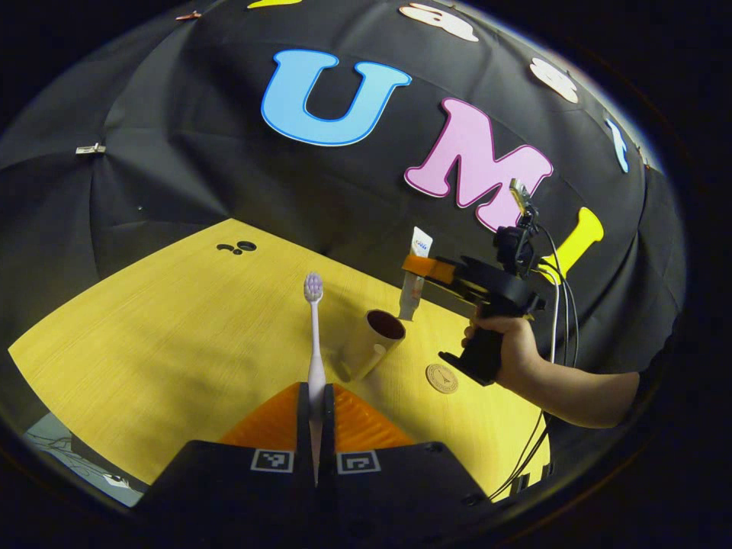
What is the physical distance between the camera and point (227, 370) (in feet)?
0.869

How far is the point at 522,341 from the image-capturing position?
0.200 m

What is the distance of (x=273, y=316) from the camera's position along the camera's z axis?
15.95 inches

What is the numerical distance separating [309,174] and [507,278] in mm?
524

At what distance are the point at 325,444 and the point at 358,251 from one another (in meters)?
0.631

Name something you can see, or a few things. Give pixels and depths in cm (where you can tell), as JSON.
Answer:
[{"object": "white toothpaste tube", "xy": [415, 278]}, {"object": "toothbrush", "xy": [314, 335]}, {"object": "small round coaster", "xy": [442, 378], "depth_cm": 45.7}, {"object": "wooden desktop", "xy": [160, 335], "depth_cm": 24.2}, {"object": "cream cup", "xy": [375, 341], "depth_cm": 34.1}]

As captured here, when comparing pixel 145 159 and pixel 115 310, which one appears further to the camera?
pixel 145 159

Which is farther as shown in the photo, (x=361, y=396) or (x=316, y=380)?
(x=361, y=396)

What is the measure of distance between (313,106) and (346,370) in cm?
63.4

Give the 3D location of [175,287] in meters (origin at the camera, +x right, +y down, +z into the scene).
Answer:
(-0.329, 0.025, 0.331)

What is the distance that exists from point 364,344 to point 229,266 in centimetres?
34.1

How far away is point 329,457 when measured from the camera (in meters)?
0.065

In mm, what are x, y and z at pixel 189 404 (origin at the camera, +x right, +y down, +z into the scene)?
(-196, 176, 189)

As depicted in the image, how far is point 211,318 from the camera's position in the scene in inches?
12.79

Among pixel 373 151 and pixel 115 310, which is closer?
pixel 115 310

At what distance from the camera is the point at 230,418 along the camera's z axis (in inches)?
8.10

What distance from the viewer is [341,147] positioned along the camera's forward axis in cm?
50.8

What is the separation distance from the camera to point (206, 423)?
0.182 metres
